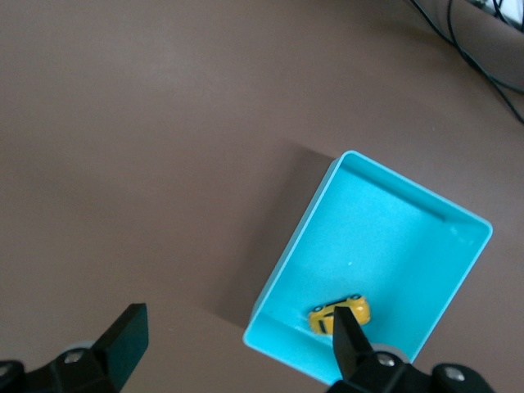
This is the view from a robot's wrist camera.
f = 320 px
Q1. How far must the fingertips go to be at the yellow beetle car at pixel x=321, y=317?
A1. The distance separating the yellow beetle car at pixel x=321, y=317 from the fingertips is 409mm.

